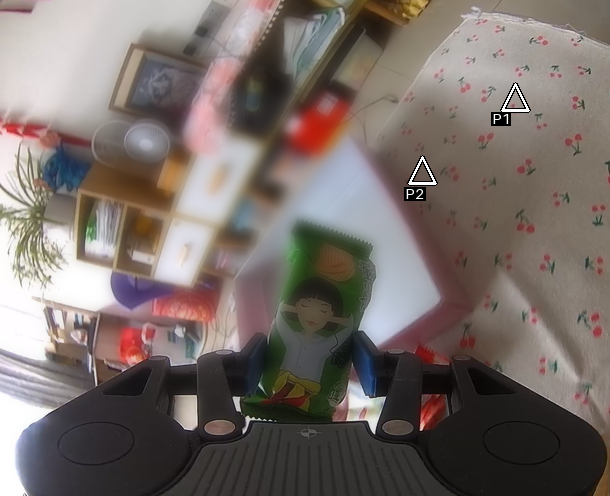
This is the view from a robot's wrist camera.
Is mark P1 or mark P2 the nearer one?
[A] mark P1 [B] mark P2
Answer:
A
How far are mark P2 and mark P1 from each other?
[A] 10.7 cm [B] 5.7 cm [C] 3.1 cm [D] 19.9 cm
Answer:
A
